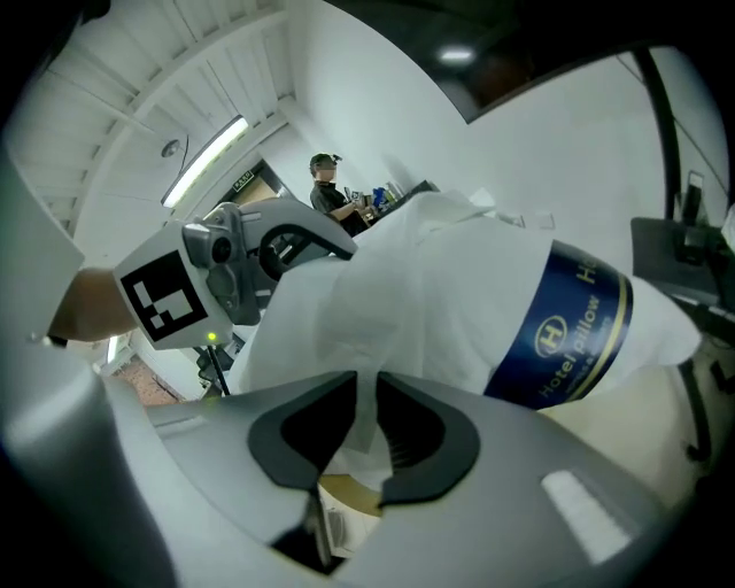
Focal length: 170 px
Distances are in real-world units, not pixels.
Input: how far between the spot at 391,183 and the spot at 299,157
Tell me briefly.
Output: Looks like 150.3 cm.
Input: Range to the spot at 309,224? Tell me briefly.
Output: Depth: 12.7 cm.
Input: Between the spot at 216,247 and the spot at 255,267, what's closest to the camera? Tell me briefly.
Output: The spot at 216,247, by the look of it.
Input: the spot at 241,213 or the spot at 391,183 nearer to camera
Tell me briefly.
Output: It looks like the spot at 241,213 is nearer.
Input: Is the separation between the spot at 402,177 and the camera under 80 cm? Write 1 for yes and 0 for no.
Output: 0
